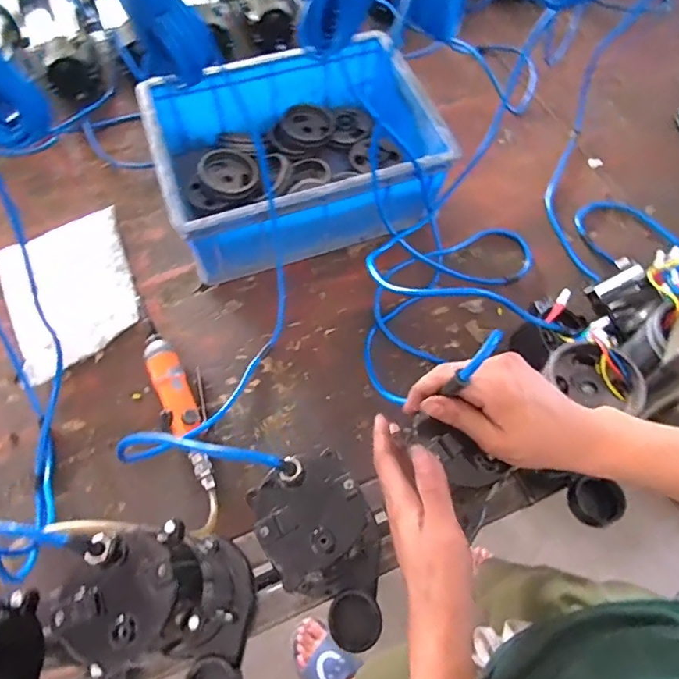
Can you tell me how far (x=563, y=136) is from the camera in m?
0.897

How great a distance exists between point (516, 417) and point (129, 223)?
0.690 m

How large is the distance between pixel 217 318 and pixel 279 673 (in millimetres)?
959

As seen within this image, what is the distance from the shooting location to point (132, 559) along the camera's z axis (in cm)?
40.0

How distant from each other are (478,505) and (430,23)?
1.681 feet

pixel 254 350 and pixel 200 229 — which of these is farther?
pixel 254 350

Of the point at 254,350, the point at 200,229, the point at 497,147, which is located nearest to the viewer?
the point at 200,229

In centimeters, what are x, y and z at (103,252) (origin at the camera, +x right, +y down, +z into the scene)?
(-36.4, -13.5, 75.9)

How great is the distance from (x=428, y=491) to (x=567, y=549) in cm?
122.1

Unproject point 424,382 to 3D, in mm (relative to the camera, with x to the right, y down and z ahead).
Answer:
(68, 34, 407)

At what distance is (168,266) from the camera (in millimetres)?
780

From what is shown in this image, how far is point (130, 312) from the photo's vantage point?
2.344 ft

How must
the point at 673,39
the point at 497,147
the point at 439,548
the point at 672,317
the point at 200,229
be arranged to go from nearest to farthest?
the point at 439,548 → the point at 672,317 → the point at 200,229 → the point at 497,147 → the point at 673,39

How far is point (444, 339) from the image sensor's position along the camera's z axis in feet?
2.390

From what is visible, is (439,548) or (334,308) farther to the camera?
(334,308)

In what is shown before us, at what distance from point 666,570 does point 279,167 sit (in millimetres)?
1271

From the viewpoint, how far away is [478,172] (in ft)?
2.793

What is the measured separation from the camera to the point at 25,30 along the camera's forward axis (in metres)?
0.924

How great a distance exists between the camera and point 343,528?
397 mm

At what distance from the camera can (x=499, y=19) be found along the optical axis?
3.436ft

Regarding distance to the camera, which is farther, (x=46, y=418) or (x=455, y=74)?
(x=455, y=74)

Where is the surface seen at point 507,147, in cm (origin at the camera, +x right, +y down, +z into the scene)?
(30.3, -34.8, 88.1)

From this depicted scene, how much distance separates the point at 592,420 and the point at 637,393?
0.141 meters
